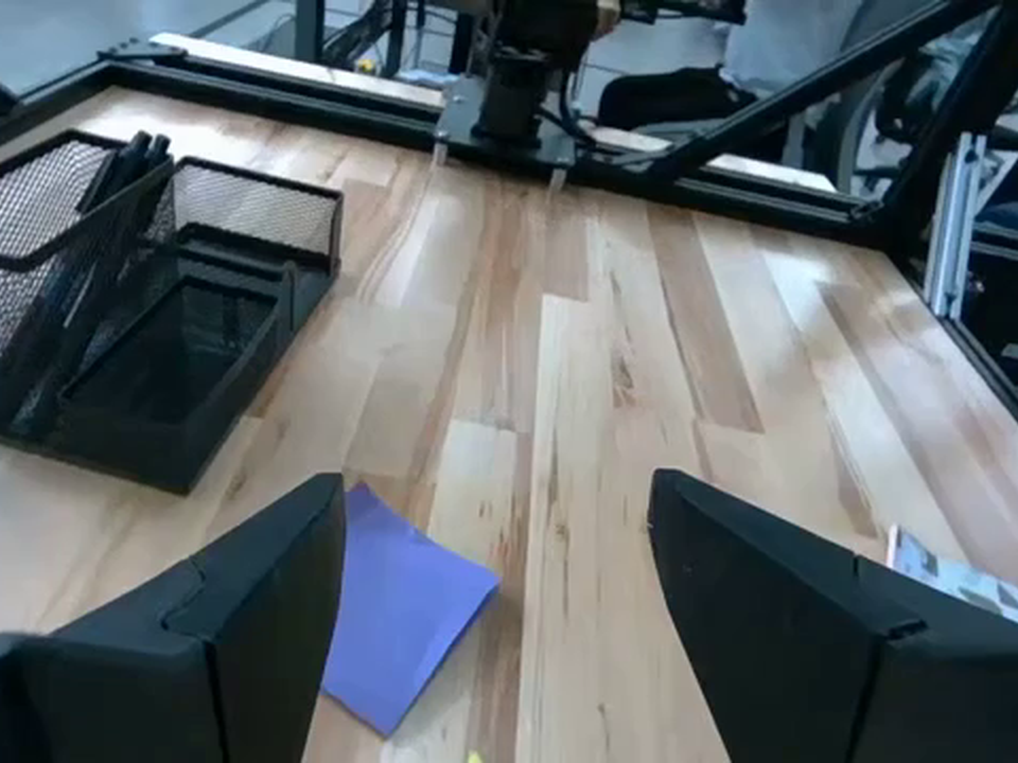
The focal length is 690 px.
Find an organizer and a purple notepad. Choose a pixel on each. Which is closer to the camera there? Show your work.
Organizer: at (115, 316), depth ≈ 31.0 cm
Purple notepad: at (416, 592), depth ≈ 27.9 cm
Compare the depths: 27.9 < 31.0
Closer to the camera: purple notepad
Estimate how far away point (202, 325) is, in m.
0.355
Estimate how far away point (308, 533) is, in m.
0.083
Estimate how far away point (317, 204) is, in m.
0.429
